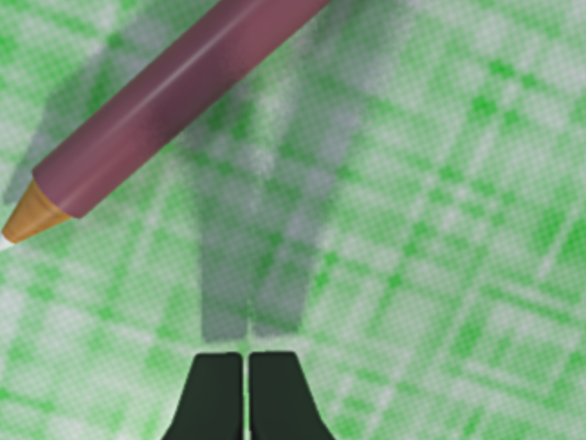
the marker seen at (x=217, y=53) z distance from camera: 8.4 cm
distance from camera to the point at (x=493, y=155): 10.8 cm
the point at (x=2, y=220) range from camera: 9.8 cm
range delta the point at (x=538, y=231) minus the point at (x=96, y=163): 2.8 cm
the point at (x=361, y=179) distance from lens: 10.6 cm
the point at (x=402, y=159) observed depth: 10.6 cm
